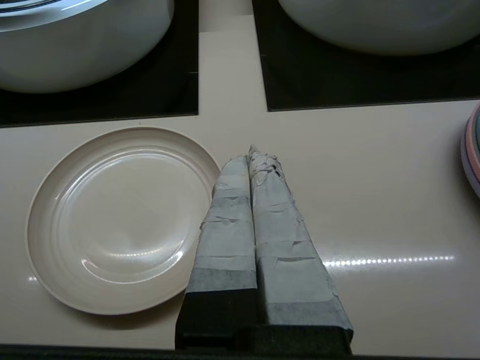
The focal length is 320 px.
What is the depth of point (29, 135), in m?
0.392
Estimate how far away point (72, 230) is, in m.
0.326
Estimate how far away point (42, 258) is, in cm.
30.0
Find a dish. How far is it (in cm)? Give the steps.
Location: (122, 200)
Endpoints: (90, 312), (142, 127)
Size in pixels = sqrt((142 - 90)^2 + (312 - 127)^2) = 192 px
Real size ≈ 19.9 cm
Depth = focal length * real size / size in pixels = 320 * 19.9 / 192 = 33.2 cm
